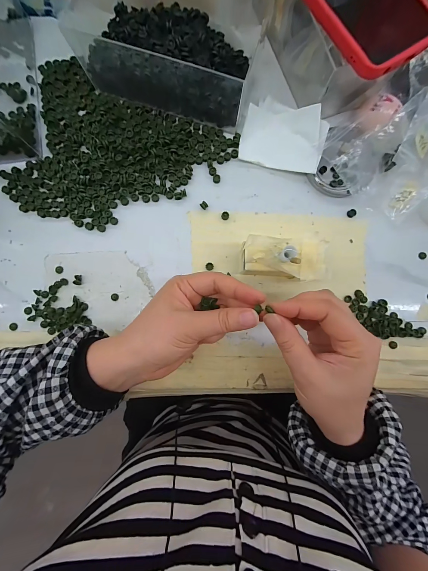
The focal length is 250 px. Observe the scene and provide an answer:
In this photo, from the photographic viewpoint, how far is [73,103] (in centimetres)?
28.3

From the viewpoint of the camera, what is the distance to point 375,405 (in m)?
0.233

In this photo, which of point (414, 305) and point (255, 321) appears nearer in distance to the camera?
point (255, 321)

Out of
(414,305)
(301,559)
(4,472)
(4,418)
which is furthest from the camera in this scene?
(414,305)

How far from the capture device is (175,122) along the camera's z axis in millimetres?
285

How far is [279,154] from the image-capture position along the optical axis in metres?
0.277

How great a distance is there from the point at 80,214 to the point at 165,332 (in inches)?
7.01

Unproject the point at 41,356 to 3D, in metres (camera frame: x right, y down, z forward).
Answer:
(-0.141, 0.058, 0.200)

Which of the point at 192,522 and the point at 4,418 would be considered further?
the point at 4,418

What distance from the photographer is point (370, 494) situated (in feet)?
0.706

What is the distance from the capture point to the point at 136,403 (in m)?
0.465

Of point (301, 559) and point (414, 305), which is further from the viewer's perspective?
point (414, 305)

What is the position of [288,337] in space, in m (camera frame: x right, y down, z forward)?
(0.057, 0.040, 0.188)

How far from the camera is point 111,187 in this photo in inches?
10.74

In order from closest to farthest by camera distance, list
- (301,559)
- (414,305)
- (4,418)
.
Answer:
(301,559) → (4,418) → (414,305)

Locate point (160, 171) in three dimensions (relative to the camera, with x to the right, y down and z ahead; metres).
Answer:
(-0.060, -0.128, 0.276)

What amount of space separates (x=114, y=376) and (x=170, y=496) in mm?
97

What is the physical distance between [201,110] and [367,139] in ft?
0.575

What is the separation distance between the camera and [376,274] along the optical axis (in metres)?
0.278

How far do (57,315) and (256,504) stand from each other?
0.253m

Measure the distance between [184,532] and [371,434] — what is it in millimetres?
174

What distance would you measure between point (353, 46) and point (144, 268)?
0.276 meters

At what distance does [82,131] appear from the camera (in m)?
0.278
